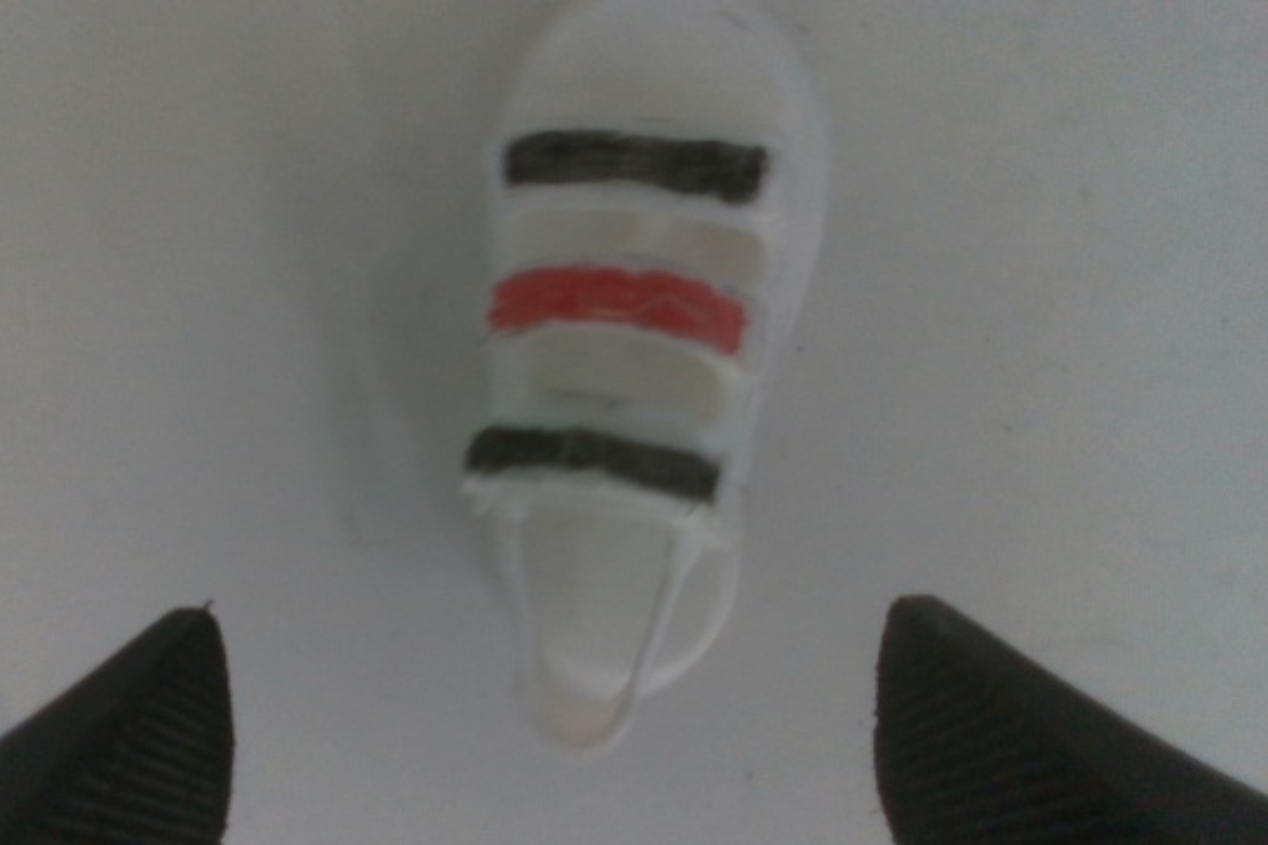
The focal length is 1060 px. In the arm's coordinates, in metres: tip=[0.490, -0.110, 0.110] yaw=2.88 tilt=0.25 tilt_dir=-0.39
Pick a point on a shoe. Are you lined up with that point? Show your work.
Shoe: at (623, 353)
Spot straight below the gripper: (616, 530)
Offset right in the picture ≈ 0.000 m
Offset up in the picture ≈ 0.026 m
Picture right, in the arm's axes = (cos(yaw), sin(yaw)) = (cos(2.88), sin(2.88)) = (-0.966, 0.259)
Picture up, in the arm's axes = (-sin(yaw), cos(yaw)) = (-0.259, -0.966)
Move = offset right × picture right + offset up × picture up = 0.000 × (-0.966, 0.259) + 0.026 × (-0.259, -0.966) = (-0.007, -0.025) m
Target = tip + move = (0.490, -0.110) + (-0.007, -0.025) = (0.483, -0.135) m
Distance to move = √((-0.007)² + (-0.025)²) = 0.026 m
Lined up (within 0.02 m)? 0.026 ≥ 0.02, so no
